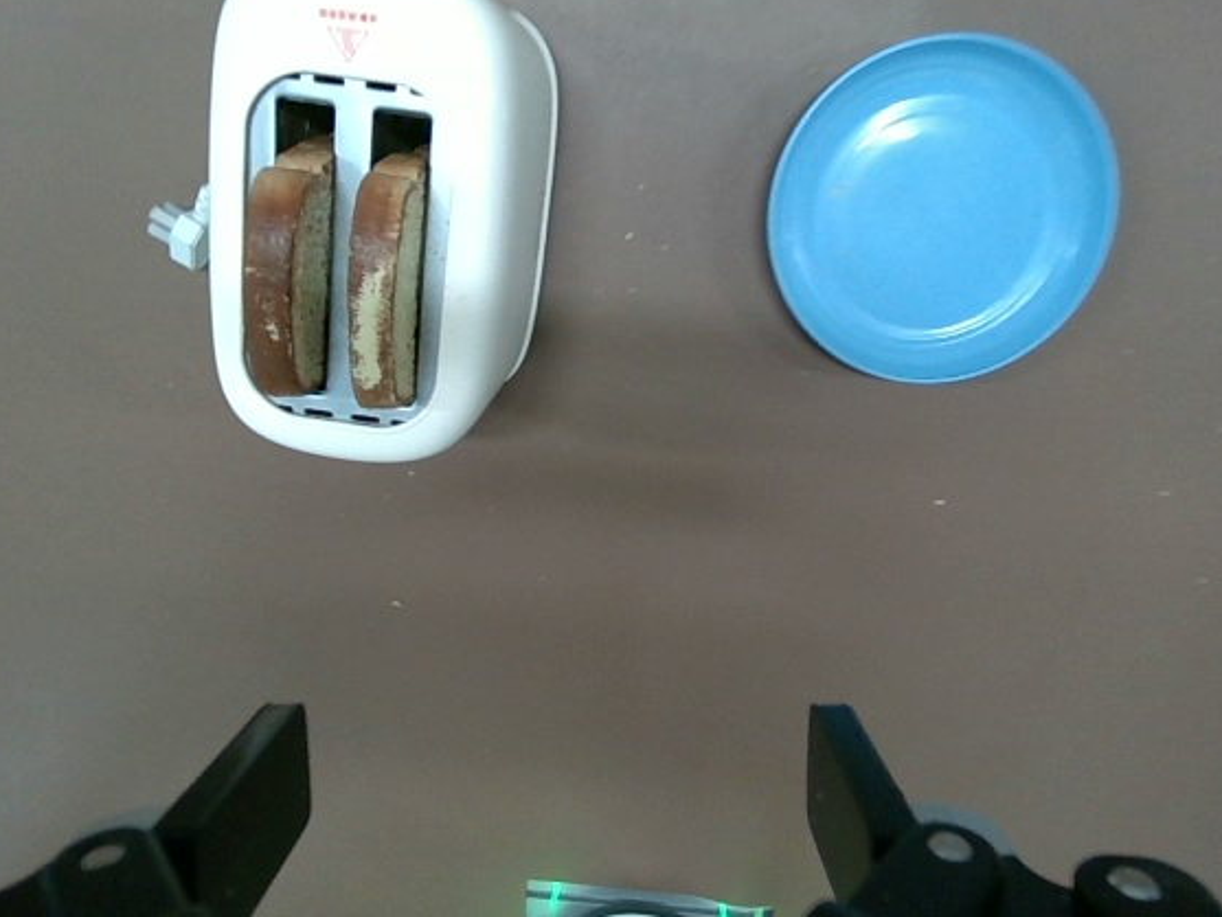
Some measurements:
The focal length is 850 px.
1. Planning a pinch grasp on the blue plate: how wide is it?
It measures about 20.0 centimeters.
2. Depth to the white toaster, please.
Depth: 35.3 centimeters.
